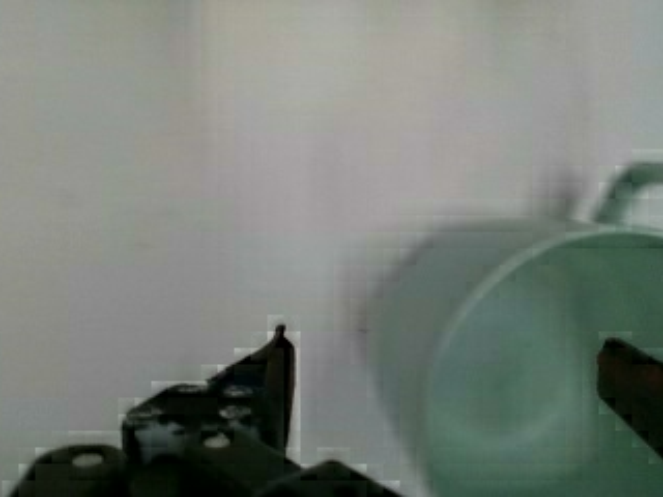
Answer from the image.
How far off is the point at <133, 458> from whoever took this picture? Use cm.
That's 10.7 centimetres.

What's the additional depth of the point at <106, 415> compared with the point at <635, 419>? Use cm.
Estimated 8.7 centimetres.

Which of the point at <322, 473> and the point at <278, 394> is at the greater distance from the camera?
the point at <278, 394>

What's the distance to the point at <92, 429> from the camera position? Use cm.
Roughly 23.9 centimetres.

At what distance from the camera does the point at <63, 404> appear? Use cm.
23.9 centimetres from the camera.

